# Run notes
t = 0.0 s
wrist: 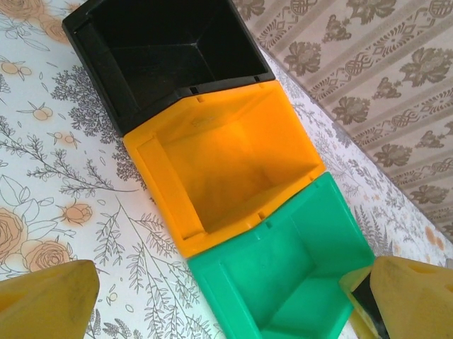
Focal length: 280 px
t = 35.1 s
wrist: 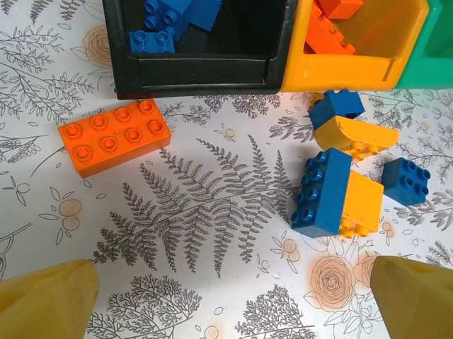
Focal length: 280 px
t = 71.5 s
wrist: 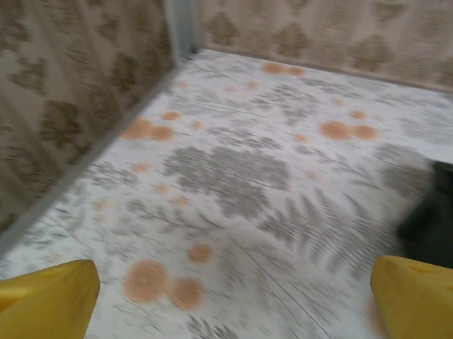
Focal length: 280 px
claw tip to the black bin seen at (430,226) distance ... 205 mm
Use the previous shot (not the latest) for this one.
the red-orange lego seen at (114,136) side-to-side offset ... Left by 76 mm
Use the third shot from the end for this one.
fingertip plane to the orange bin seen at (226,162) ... 237 mm
